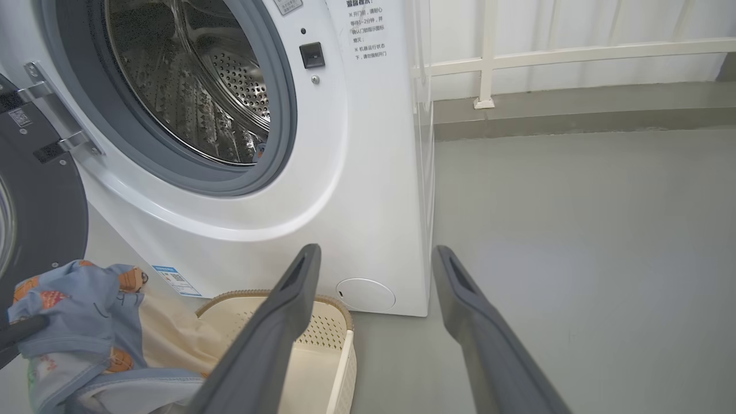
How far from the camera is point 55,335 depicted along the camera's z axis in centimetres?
20.8

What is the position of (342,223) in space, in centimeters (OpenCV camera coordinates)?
(-3.3, 2.2, 38.7)

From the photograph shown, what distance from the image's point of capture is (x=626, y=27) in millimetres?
826

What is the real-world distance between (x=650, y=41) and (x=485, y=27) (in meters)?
0.51

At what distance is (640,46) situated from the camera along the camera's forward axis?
0.82m

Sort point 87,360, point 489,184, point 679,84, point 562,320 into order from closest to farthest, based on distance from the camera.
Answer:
point 87,360 < point 562,320 < point 489,184 < point 679,84

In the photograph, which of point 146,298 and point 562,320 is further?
point 562,320

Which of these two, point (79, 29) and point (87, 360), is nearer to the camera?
point (87, 360)

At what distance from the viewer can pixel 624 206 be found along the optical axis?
645mm

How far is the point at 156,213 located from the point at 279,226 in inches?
8.58

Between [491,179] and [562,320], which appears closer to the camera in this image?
[562,320]

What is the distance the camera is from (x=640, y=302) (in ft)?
1.55

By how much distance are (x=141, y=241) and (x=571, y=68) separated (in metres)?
1.39

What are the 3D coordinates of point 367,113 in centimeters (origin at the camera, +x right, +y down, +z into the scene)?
(0.0, -9.3, 28.1)

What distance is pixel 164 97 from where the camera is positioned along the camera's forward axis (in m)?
0.49

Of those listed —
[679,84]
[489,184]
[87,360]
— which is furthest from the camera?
[679,84]

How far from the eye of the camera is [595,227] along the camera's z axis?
0.61 meters

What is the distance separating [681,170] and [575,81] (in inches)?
19.48

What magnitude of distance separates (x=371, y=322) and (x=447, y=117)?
78.7 cm

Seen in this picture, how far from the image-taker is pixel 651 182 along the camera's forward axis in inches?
27.20

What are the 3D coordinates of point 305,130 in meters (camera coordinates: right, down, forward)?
(-0.070, -0.089, 0.327)

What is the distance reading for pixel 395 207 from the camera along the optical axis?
1.153ft

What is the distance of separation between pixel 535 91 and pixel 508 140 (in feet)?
0.95
